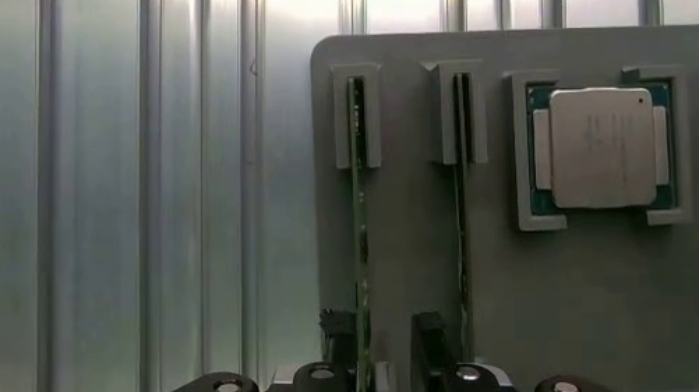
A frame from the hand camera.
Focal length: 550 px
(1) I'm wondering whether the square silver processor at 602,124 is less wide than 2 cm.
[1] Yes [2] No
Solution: [2] No
